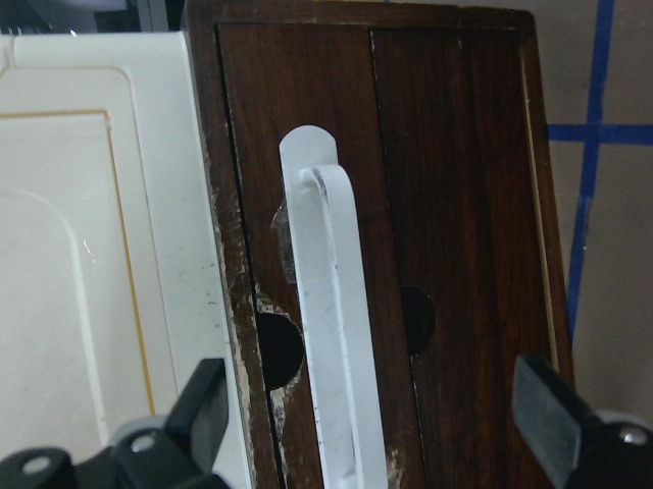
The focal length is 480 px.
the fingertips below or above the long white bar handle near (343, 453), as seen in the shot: above
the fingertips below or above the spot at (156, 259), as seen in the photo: below
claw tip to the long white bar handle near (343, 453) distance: 4 inches
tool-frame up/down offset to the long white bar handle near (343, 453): down by 3 inches
